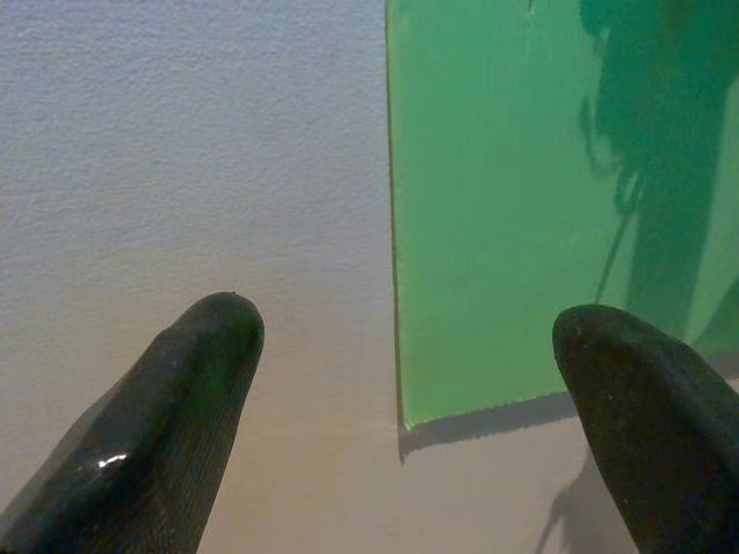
Do you think pixel column 371, row 377 or pixel column 249, row 135 is closer to the camera?
1) pixel column 371, row 377
2) pixel column 249, row 135
2
Estimate the camera's range to pixel column 162, row 85.
1) 168mm
2) 353mm
3) 742mm
1
Does pixel column 338, row 382 appear closer to the camera than pixel column 341, row 106 in this picture?
1) Yes
2) No
2
Of pixel column 39, row 443 and pixel column 293, row 124, which is a longer way from the camera?
1) pixel column 293, row 124
2) pixel column 39, row 443
2
